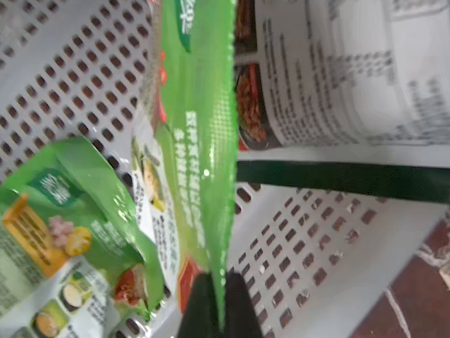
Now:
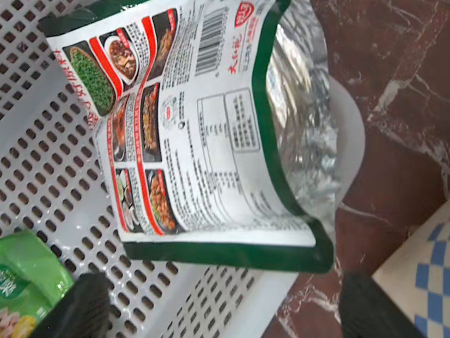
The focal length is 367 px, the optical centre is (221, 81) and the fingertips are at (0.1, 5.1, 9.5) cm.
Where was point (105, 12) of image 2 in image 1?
out of view
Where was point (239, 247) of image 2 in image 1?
[358, 168]
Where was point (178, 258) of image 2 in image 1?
[263, 179]
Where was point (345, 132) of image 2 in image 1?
out of view
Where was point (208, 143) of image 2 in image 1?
[340, 14]
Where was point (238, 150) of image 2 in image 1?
[399, 15]
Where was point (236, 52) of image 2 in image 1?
out of view
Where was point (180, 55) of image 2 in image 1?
out of view
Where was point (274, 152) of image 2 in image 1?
out of view
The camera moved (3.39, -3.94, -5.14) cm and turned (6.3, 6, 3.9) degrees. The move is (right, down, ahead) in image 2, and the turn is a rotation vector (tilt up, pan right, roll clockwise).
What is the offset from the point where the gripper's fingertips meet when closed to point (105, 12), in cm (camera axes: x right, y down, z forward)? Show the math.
Match in image 1: out of view, so can't triangulate
Estimated depth ≈ 25.8 cm
Right of the camera ≈ -8.1 cm
Down from the camera ≈ -4.5 cm
From the fingertips = (right, down, depth) − fingertips = (-8.1, -4.5, 25.8) − (0.1, 5.1, 9.5) = (-8.2, -9.6, 16.3) cm
Between the fingers? no
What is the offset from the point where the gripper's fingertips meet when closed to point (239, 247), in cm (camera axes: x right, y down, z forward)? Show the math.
Match in image 1: (358, 168)
Lens distortion: small
With the camera's turn undone = (358, 168) rotated by (-6.3, -6, -3.9) degrees = (326, 200)
Parallax in x = 326 − 239 = 87 px
Pixels from centre = 326 − 221 = 105 px
Depth = (focal length × move right − pixels from centre × move ahead) / parallax = (367 × 3.39 − 105 × (-5.14)) / 87 = (1244.13 − (-539.7)) / 87 = 1783.83 / 87 = 20.5 cm
Right of the camera ≈ 1.0 cm
Down from the camera ≈ 8.6 cm
From the fingertips = (right, down, depth) − fingertips = (1.0, 8.6, 20.5) − (0.1, 5.1, 9.5) = (0.9, 3.5, 11.0) cm
Between the fingers? no
